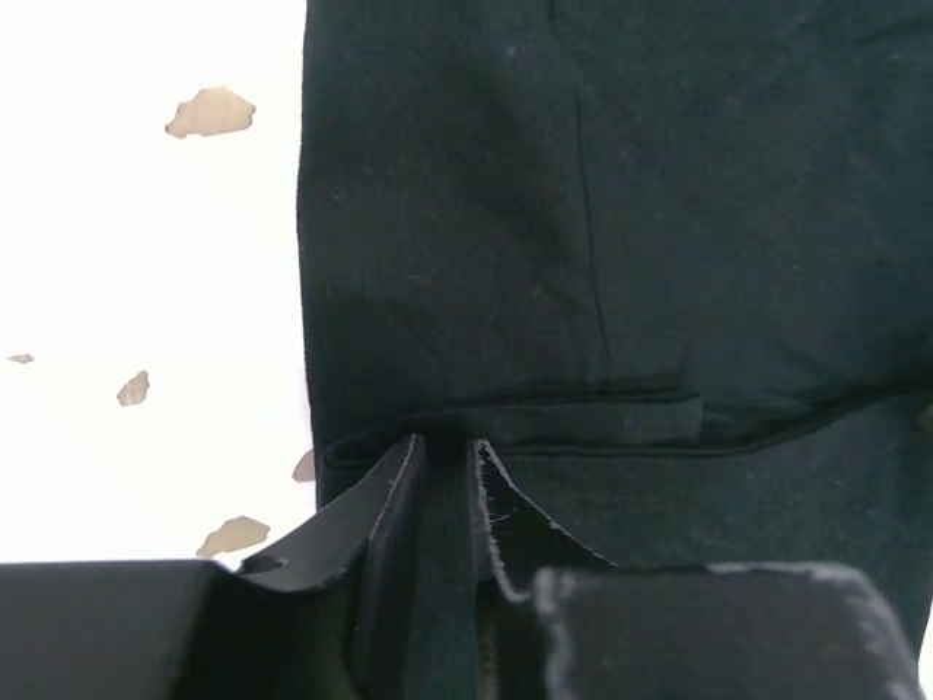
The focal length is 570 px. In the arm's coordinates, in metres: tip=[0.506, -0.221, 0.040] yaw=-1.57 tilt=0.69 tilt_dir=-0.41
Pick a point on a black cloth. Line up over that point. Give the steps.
Black cloth: pixel (617, 241)
Going straight down, the gripper lands at: (437, 438)
Gap right in the picture ≈ 0.053 m
Gap up in the picture ≈ 0.053 m
Picture right, in the arm's axes = (cos(yaw), sin(yaw)) = (cos(-1.57), sin(-1.57)) = (0.001, -1.000)
Picture up, in the arm's axes = (-sin(yaw), cos(yaw)) = (1.000, 0.001)
Move = gap right × picture right + gap up × picture up = 0.053 × (0.001, -1.000) + 0.053 × (1.000, 0.001) = (0.053, -0.053) m
Goal = tip + move = (0.506, -0.221) + (0.053, -0.053) = (0.559, -0.274) m
Distance to move = √(0.053² + (-0.053)²) = 0.075 m
Already lined up (within 0.02 m)? 0.075 ≥ 0.02, so no
